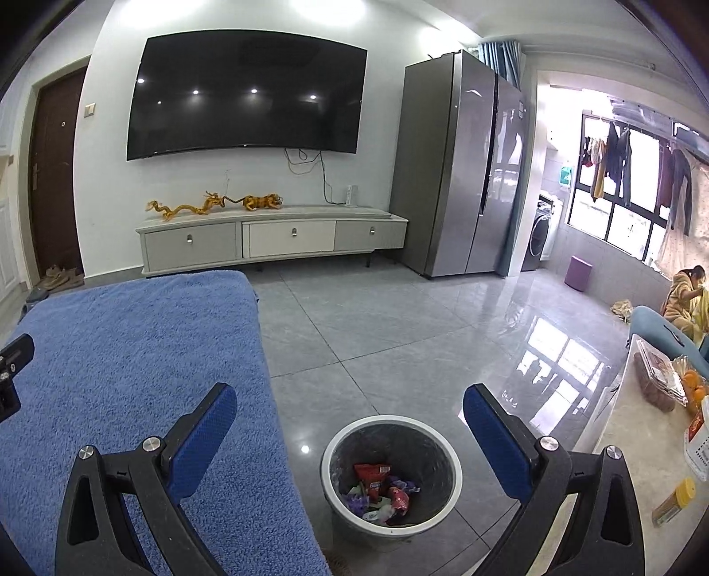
**Question:** Measure the straight-line distance from pixel [369, 98] to pixel [274, 302]. I need it in feet. Format: JSON
**Answer:** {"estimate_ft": 5.4}

**Question:** depth of pixel [369, 98]
I need it in feet. Format: JSON
**Answer:** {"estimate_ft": 5.2}

**Question:** What's the z-distance of pixel [140, 267] from the camera? I need it in feet. Format: JSON
**Answer:** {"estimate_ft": 4.7}

**Question:** I'd like the distance from the camera to pixel [499, 194]. I need it in feet. Format: JSON
**Answer:** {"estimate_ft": 5.9}

**Question:** Guess how far pixel [425, 462] is from the lens. I need it in feet. Format: JSON
**Answer:** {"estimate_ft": 1.6}

**Question:** How far is pixel [318, 98] from where the picture was taken? I need it in feet. Format: JSON
**Answer:** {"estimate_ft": 4.6}

